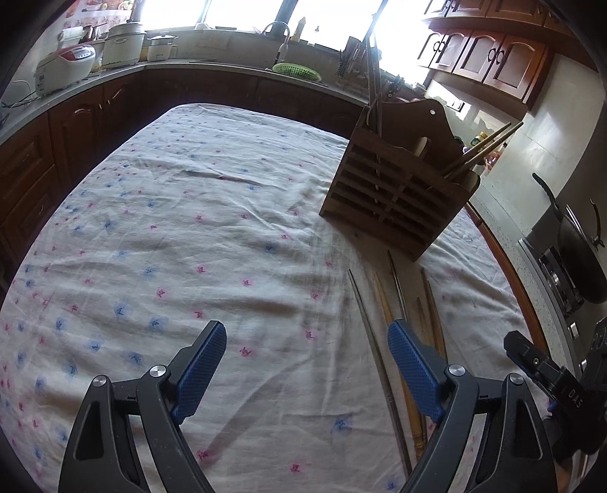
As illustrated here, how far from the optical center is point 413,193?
22.7cm

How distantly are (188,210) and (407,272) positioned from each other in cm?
25.3

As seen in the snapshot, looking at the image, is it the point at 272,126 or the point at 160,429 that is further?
the point at 272,126

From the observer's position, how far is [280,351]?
155 millimetres

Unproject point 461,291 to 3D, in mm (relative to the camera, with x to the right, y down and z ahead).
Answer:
(217, 45, 277)

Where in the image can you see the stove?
(559, 279)

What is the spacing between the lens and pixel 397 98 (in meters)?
1.285

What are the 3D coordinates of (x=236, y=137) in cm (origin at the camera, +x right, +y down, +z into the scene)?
(-12.2, -21.2, 35.1)

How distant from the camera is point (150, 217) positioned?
188 millimetres

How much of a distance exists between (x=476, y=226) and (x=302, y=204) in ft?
1.765

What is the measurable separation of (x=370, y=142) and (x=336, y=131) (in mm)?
1139

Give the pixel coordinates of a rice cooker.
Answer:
(65,68)

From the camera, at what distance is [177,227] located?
0.629 feet

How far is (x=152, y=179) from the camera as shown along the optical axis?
0.220m

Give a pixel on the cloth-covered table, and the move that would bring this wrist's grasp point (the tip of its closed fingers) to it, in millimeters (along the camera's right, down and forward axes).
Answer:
(171,235), offset (-122, -56, 53)

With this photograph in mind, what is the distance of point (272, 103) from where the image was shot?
40.29 inches

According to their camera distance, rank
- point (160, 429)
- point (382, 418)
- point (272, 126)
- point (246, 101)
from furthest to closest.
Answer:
point (246, 101), point (272, 126), point (382, 418), point (160, 429)

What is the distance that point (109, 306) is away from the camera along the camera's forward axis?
0.407ft

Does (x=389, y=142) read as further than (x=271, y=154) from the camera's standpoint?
No

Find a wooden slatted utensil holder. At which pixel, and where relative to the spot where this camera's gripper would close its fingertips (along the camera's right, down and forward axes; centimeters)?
[395,205], offset (9.7, -9.5, 11.0)

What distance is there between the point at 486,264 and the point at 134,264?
1.812ft
